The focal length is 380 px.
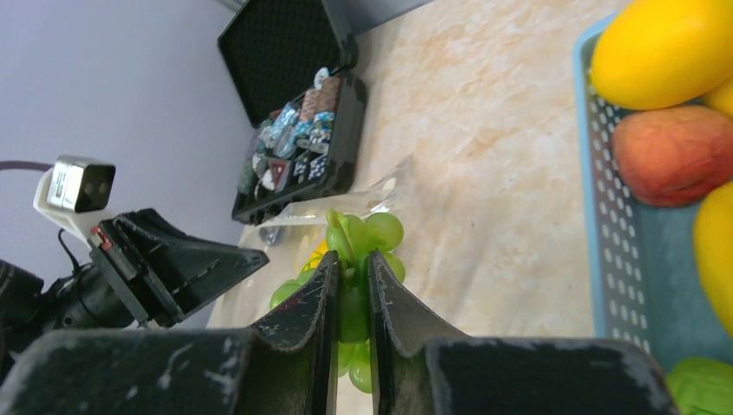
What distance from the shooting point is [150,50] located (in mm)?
720

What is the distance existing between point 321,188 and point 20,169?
1.720 ft

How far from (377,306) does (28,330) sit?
13.60 inches

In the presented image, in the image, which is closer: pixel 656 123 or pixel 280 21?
pixel 656 123

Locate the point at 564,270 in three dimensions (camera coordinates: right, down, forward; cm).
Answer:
(15.8, 4.8, 29.6)

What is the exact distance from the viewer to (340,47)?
0.597 meters

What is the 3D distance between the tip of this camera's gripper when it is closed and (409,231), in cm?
29.7

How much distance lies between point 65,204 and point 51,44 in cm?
53.4

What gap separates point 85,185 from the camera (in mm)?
293

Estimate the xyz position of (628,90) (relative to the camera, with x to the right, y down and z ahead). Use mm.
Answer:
(157, -72, 221)

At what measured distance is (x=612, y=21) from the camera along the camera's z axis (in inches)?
9.65

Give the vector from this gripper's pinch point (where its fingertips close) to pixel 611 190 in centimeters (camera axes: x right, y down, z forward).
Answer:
(16.3, -3.3, 9.1)

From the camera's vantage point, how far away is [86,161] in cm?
29.9

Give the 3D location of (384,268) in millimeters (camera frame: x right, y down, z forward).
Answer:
(6, 19, 121)

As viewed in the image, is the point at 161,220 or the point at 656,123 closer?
the point at 656,123

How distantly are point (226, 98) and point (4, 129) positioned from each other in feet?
1.220

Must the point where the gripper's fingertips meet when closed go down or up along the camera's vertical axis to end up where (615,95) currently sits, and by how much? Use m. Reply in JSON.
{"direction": "up", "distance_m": 0.092}

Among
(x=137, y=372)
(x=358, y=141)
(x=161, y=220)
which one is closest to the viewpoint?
(x=137, y=372)

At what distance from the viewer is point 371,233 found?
153 mm

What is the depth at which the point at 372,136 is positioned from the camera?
22.43 inches

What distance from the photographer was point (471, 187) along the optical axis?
1.296 ft

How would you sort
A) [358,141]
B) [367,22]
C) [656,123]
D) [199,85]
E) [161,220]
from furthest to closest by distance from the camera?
[199,85]
[367,22]
[358,141]
[161,220]
[656,123]

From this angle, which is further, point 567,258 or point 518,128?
point 518,128

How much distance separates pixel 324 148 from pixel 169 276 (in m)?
0.316

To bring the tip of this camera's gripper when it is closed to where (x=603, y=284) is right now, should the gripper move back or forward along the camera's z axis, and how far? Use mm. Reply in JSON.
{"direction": "forward", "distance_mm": 52}

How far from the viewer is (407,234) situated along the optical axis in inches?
17.40

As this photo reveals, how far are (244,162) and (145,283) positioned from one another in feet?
1.627
